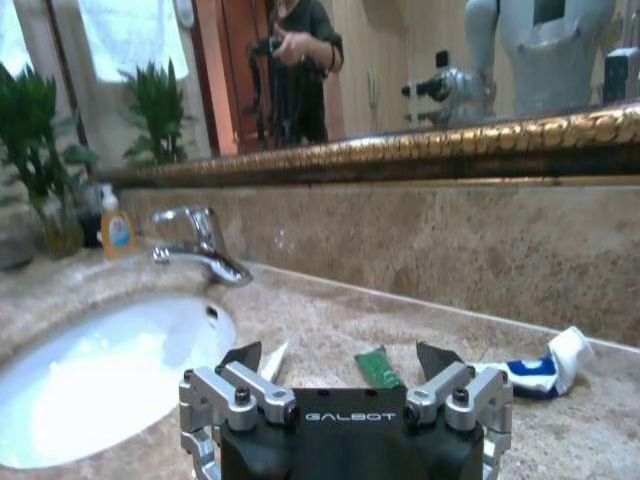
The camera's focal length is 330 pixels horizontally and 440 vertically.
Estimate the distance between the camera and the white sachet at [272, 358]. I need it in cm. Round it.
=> About 39 cm.
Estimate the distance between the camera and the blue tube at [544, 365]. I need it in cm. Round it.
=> About 30 cm.
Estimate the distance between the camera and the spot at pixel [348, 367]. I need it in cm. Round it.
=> About 37 cm.
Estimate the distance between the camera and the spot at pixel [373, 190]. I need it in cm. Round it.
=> About 48 cm.
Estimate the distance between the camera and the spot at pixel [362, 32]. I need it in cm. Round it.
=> About 226 cm.
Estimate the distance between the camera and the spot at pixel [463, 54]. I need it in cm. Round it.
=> About 224 cm.
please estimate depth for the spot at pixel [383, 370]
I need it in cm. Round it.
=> The camera is 33 cm from the spot at pixel [383, 370].
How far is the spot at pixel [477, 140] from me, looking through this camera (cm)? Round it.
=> I'd estimate 37 cm.
